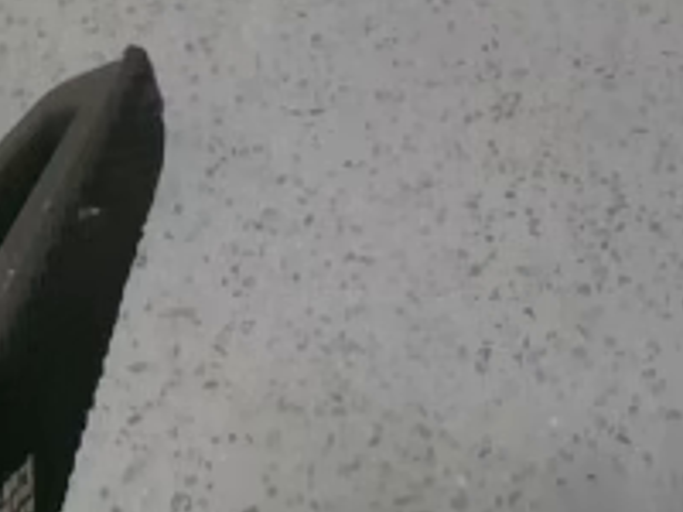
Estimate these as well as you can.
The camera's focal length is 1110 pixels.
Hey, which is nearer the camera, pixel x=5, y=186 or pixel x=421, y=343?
pixel x=5, y=186
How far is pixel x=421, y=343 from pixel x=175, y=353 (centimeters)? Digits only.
6.4
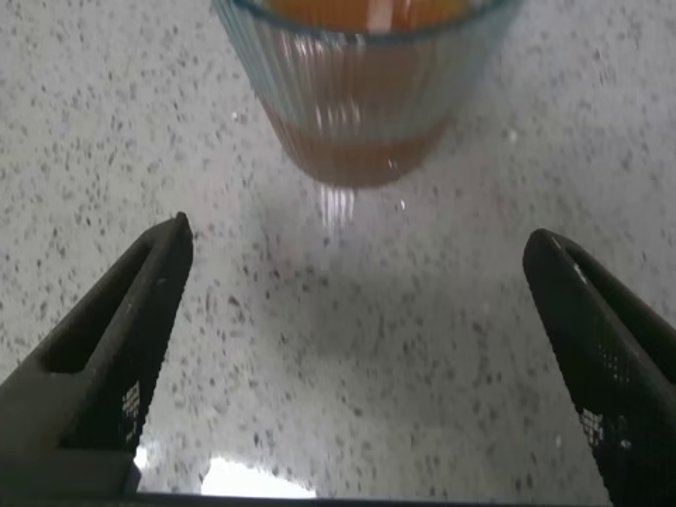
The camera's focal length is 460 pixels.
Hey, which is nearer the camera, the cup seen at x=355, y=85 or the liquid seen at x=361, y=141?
cup
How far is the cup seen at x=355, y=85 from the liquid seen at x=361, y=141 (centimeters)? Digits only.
3.5
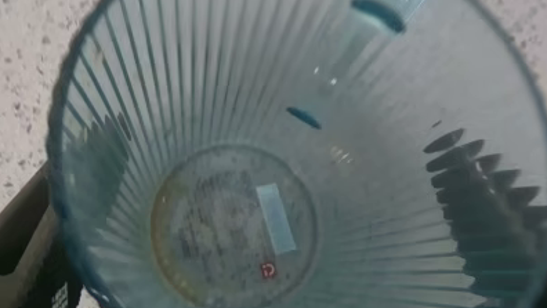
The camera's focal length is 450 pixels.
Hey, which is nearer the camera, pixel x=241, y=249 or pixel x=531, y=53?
pixel x=241, y=249
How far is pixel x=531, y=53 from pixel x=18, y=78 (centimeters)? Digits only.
23.7
